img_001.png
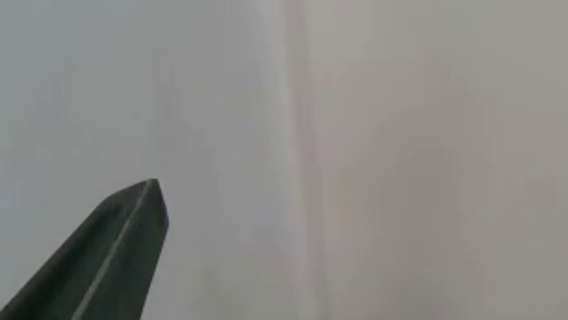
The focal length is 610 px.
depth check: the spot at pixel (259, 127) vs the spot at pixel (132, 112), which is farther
The spot at pixel (259, 127)
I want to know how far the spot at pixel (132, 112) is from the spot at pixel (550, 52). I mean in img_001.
37.6 cm
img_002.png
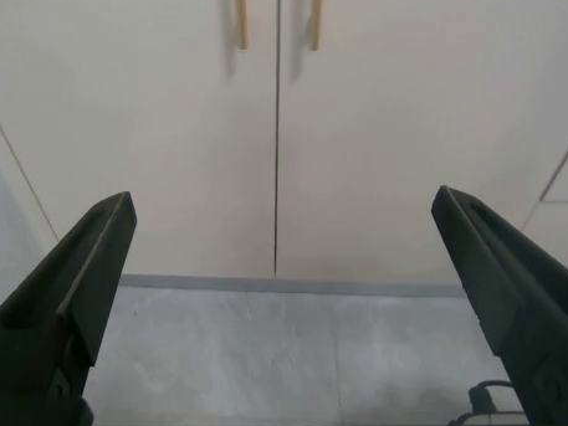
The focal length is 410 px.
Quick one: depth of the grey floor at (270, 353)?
75.5 cm
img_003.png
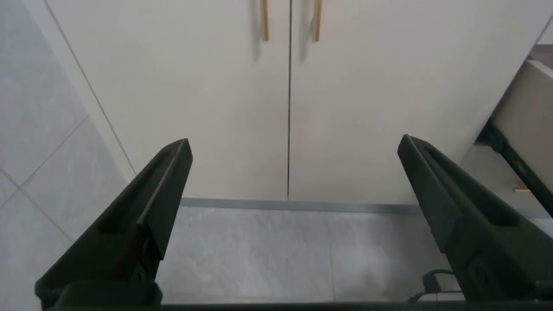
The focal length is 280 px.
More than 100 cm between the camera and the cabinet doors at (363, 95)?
No
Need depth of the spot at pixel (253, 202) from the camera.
83.9 cm
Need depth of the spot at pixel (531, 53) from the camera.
47.5 cm
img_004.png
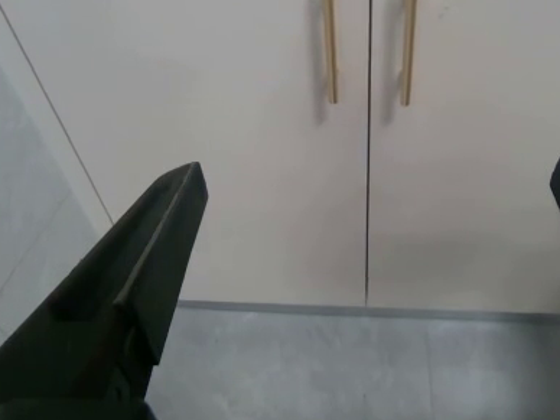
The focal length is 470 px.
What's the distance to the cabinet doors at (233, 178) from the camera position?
64.6 cm
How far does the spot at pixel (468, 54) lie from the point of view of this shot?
46.4 cm
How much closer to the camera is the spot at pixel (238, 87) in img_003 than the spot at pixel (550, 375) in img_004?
26.7 cm
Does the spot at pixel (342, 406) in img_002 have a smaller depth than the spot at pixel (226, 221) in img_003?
Yes
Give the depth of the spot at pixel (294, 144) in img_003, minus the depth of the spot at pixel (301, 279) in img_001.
-16.3 cm
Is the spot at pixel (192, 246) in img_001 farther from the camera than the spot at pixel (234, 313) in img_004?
No
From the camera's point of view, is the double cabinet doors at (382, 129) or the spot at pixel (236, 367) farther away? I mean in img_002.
The spot at pixel (236, 367)
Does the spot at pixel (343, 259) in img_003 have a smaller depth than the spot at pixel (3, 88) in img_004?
No
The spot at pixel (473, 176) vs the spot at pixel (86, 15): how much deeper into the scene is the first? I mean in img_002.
16.3 cm
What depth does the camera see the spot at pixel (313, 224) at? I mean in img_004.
69.0 cm
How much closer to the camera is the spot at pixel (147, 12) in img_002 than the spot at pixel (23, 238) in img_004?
19.0 cm
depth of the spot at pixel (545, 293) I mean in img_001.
68.7 cm
